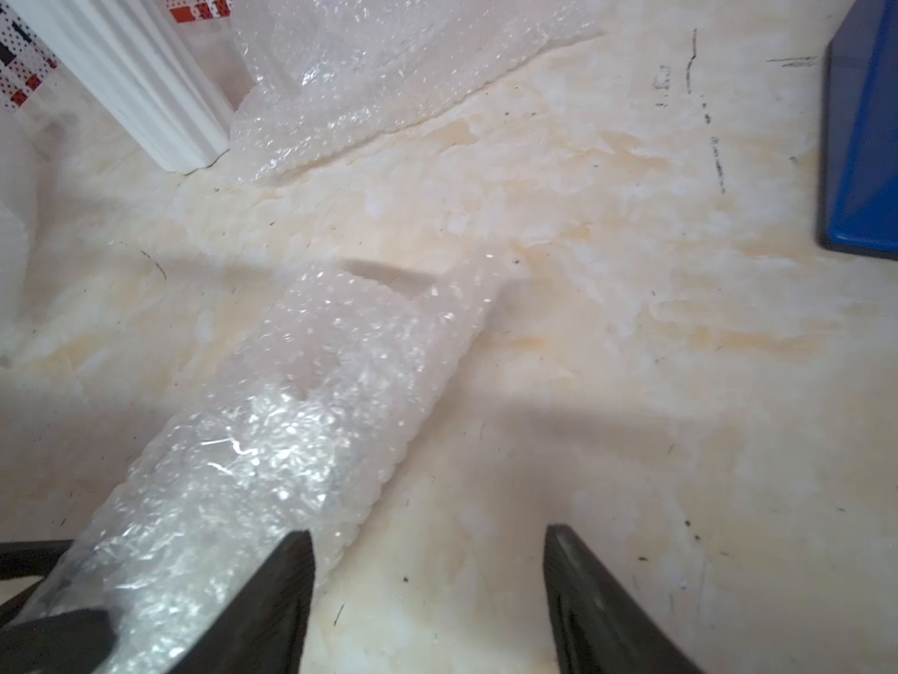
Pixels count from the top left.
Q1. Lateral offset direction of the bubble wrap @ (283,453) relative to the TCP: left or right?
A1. left

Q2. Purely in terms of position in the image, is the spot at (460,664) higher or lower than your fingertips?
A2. lower

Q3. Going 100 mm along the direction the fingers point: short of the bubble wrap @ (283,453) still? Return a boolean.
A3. false

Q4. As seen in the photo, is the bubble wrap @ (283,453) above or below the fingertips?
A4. above

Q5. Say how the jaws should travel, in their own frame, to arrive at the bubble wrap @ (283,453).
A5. 58 mm left / 20 mm down / 58 mm forward

